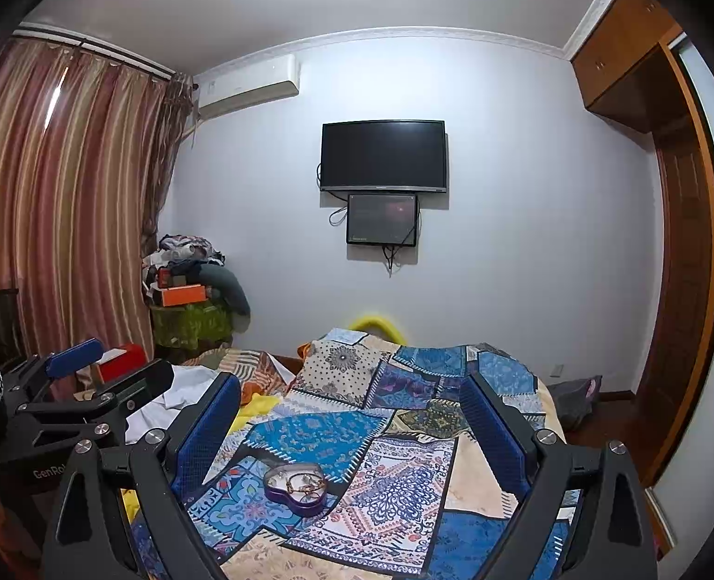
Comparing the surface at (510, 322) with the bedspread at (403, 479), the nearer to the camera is the bedspread at (403, 479).
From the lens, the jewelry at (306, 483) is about 37 centimeters away.
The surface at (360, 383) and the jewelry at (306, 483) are 45 centimeters apart.
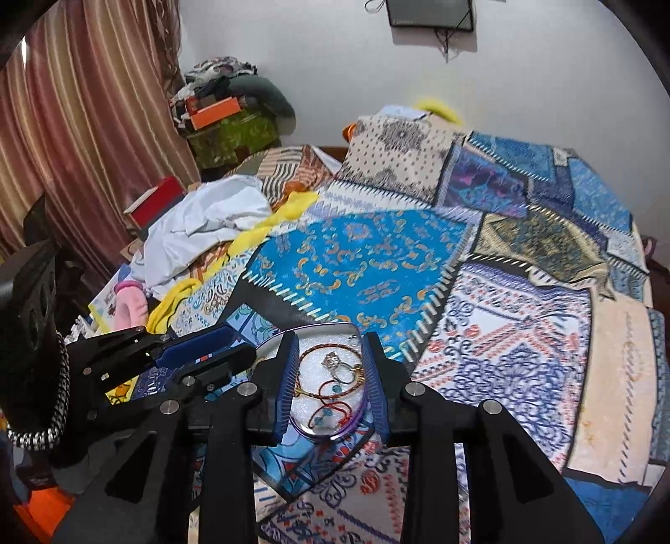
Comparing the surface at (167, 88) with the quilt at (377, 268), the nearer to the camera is the quilt at (377, 268).
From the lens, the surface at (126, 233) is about 127 centimeters away.
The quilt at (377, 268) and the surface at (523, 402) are 21 centimeters apart.
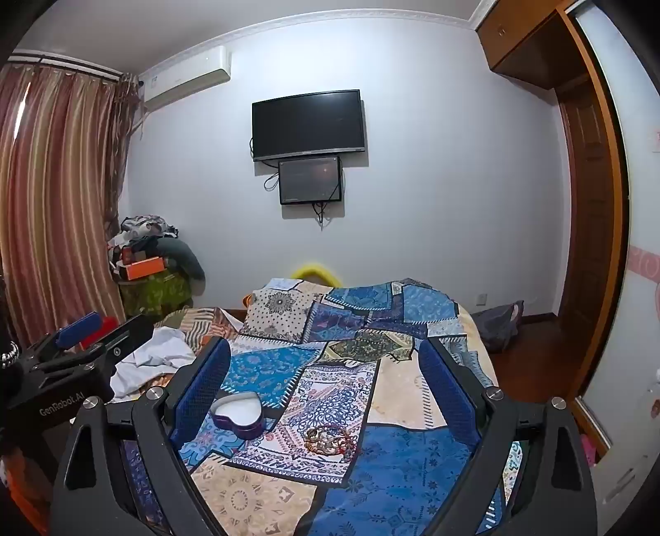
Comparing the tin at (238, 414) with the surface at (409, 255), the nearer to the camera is the tin at (238, 414).
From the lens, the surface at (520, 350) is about 134 centimeters away.
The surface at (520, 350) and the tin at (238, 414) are 184 centimeters apart.
